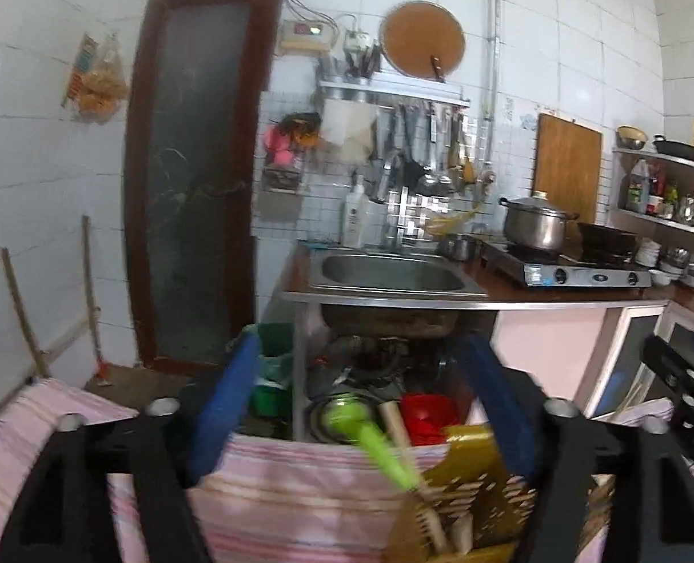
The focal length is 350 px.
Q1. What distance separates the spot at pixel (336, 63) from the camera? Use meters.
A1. That's 1.186 m.

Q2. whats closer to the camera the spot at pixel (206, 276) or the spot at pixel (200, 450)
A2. I'd say the spot at pixel (200, 450).

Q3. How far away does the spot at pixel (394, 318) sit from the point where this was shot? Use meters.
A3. Depth: 1.029 m.

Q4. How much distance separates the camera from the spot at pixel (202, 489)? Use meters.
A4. Roughly 0.303 m from the viewpoint.

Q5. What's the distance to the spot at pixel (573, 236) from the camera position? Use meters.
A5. It's about 1.438 m away.

